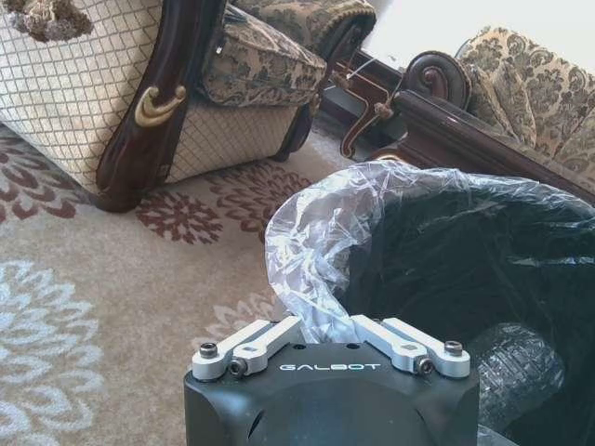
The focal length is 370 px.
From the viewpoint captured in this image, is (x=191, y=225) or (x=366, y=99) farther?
(x=366, y=99)

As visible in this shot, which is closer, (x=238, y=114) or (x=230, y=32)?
(x=230, y=32)

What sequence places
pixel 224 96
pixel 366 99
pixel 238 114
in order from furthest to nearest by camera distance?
pixel 366 99, pixel 238 114, pixel 224 96

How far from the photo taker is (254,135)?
117.0 centimetres

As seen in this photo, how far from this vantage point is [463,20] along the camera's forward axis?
2.27 m

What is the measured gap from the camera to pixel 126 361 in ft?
1.84

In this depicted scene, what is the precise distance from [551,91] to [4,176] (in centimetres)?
238.9

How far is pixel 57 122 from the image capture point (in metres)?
0.71

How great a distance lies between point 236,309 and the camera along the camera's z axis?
75.1 cm

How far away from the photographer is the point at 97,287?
64.3 centimetres

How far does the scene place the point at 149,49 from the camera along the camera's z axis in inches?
25.51

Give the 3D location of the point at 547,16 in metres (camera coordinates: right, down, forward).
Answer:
(1.434, -1.227, 2.102)

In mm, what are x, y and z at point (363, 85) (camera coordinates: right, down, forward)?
(326, -716, 1836)

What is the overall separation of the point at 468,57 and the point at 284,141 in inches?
53.49

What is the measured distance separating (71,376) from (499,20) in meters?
2.71

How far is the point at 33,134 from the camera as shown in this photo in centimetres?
74.1

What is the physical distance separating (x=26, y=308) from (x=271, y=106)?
840mm

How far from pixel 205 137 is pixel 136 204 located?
0.24 meters

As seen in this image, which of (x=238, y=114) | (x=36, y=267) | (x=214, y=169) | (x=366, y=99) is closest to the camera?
(x=36, y=267)

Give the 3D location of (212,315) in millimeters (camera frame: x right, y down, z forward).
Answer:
(-167, 169, 708)

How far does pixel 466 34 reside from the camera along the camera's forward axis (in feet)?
7.49

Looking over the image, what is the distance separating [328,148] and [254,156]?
824mm

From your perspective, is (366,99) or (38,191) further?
(366,99)
